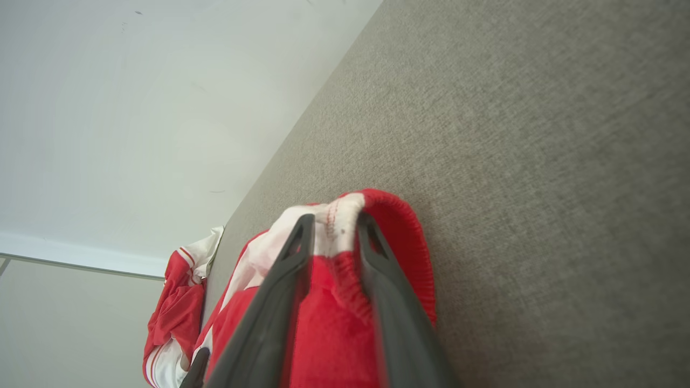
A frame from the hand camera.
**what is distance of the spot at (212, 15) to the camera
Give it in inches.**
14.8 in.

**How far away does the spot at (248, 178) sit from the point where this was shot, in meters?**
0.678 m.

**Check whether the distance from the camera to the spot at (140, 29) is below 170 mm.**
No.

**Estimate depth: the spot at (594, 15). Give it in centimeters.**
8.2 cm.

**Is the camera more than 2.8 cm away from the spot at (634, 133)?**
Yes.

